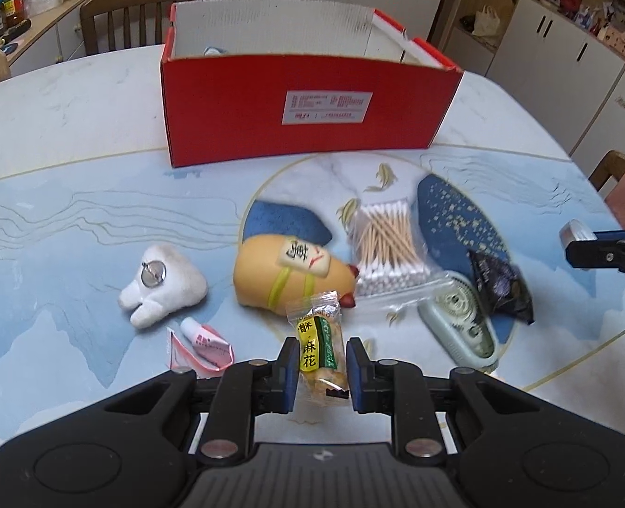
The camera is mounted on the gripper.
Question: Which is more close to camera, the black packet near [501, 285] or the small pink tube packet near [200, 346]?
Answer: The small pink tube packet

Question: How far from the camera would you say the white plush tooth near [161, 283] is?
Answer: 20.3 cm

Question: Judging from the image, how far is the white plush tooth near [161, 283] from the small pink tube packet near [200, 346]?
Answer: 4.7 cm

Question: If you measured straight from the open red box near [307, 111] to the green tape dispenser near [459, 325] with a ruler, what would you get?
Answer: 21.8 cm

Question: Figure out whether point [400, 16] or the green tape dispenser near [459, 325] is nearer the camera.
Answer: The green tape dispenser near [459, 325]

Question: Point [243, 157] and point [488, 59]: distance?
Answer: 283.9 cm

